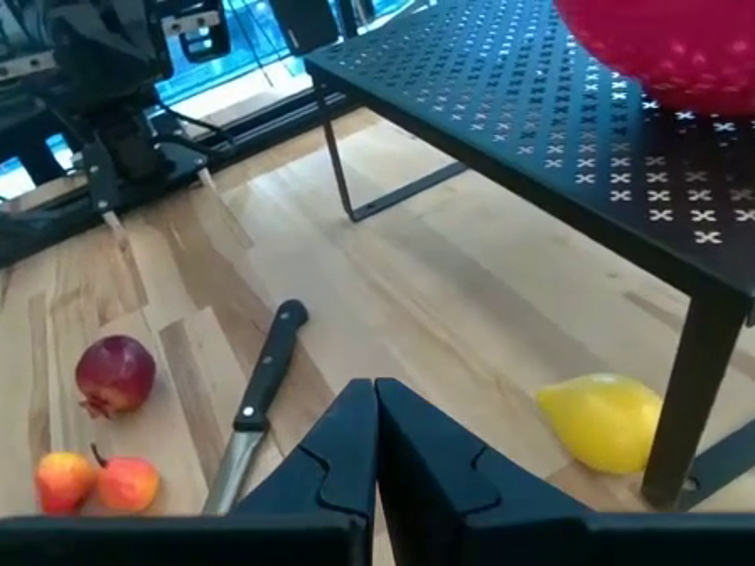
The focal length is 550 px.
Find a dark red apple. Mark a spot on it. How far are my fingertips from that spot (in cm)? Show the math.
Where the fingertips would meet: pixel (384, 399), depth ≈ 10.9 cm
Dark red apple: pixel (113, 369), depth ≈ 34.4 cm
Forward = object depth - fingertip depth = 34.4 - 10.9 = 23.5 cm
Right of the fingertips ≈ -14.7 cm
Down from the fingertips ≈ 2.2 cm
Straight-line distance = √(forward² + right² + down²) = √(23.5² + (-14.7)² + 2.2²) = 27.8 cm
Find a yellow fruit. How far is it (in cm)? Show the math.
Location: (600, 406)
Opposite edges: (584, 463), (606, 375)
Apparent span = √((606 - 584)² + (463 - 375)²) = 91 px
Physical span ≈ 4.1 cm
Depth = focal length × physical span / apparent span = 550 × 4.1 / 91 = 24.8 cm
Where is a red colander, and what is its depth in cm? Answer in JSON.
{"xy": [732, 58], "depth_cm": 16.5}
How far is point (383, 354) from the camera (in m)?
0.34
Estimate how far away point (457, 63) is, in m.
0.31
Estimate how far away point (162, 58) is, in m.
0.39
